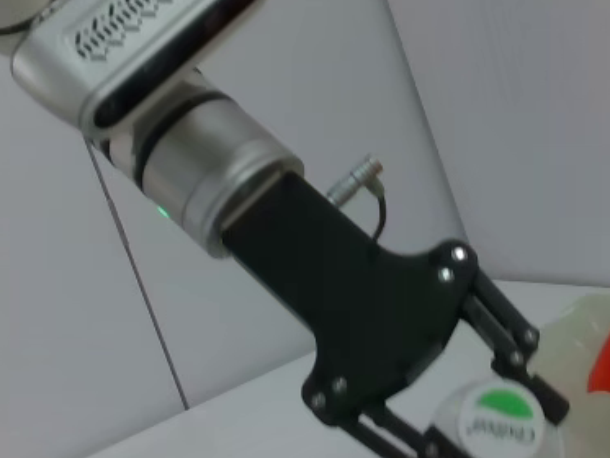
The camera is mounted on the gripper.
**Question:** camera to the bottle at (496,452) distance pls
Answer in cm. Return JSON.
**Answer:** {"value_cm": 42.2}

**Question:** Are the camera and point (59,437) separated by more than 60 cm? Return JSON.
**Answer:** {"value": true}

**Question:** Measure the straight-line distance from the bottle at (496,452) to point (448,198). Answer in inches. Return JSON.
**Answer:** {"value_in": 26.1}

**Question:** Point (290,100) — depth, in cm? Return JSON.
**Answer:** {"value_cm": 99.7}

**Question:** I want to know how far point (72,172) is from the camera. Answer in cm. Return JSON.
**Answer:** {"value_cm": 91.3}

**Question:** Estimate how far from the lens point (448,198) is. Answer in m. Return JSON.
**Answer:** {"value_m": 1.068}

